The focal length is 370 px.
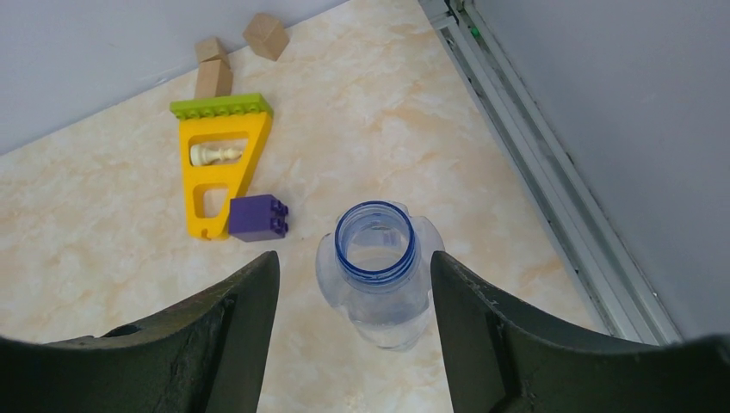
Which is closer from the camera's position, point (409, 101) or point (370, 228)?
point (370, 228)

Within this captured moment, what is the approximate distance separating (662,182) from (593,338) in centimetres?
24.0

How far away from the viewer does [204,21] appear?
37.6cm

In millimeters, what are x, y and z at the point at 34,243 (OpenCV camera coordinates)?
(-346, 37, 385)

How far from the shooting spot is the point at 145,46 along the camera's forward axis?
37.7 centimetres

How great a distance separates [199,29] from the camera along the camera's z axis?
38.1 cm

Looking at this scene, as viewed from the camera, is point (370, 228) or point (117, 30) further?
point (117, 30)

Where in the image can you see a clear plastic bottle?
(379,303)

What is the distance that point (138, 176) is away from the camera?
385 millimetres

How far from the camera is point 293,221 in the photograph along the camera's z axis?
338 mm

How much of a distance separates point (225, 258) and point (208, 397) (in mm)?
276

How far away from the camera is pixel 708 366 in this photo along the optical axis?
0.116 feet

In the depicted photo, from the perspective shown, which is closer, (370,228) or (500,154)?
(370,228)

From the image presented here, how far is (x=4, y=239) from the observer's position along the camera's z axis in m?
0.39

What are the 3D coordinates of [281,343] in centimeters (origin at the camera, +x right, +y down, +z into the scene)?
(-7.0, 11.2, 30.7)

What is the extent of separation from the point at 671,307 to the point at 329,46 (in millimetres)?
382

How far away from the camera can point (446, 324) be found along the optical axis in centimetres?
12.3

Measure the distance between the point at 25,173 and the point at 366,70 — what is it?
1.314 ft
